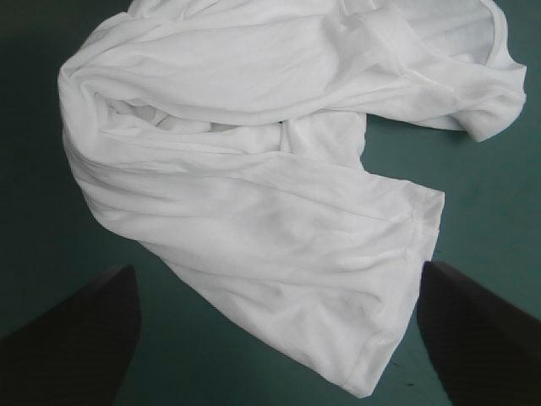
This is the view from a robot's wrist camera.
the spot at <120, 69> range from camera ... 9 inches
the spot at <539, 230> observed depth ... 13 inches
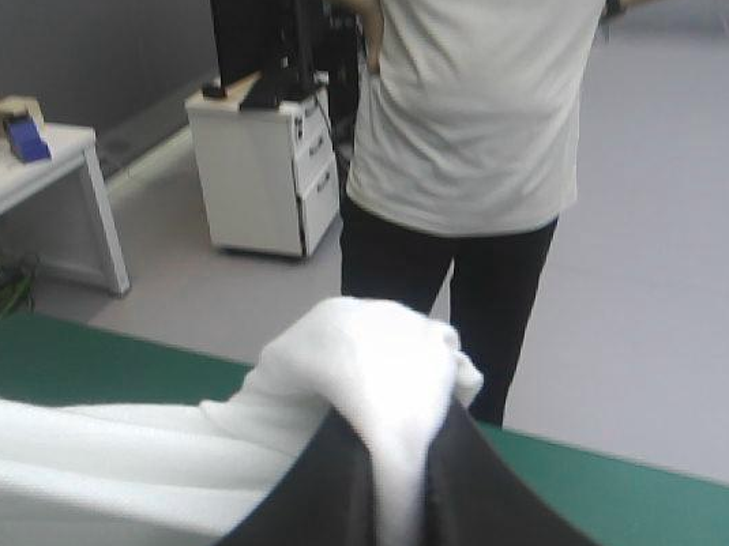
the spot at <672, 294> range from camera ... 85 inches
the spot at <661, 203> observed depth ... 104 inches
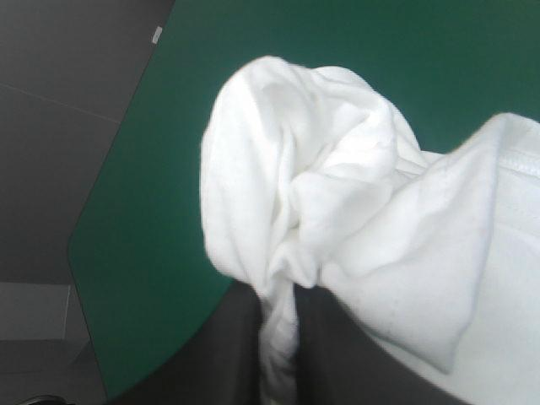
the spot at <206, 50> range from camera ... 19 inches
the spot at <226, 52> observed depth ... 18 inches
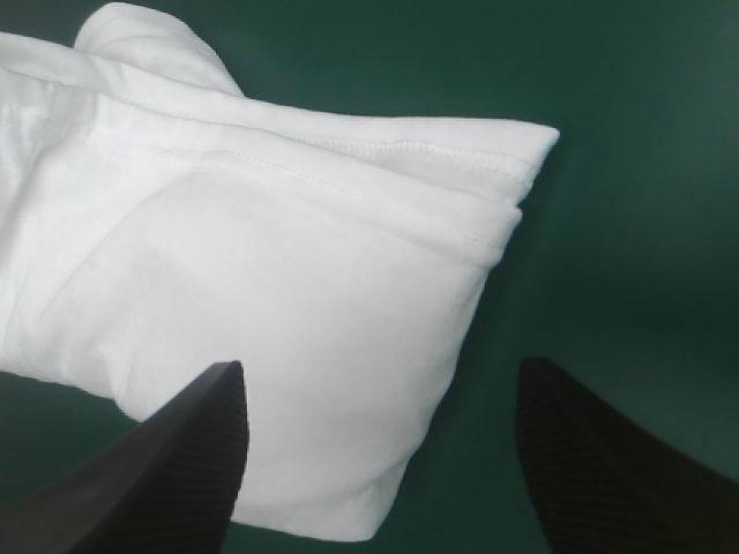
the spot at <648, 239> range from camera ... 6 inches
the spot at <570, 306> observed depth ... 7 inches
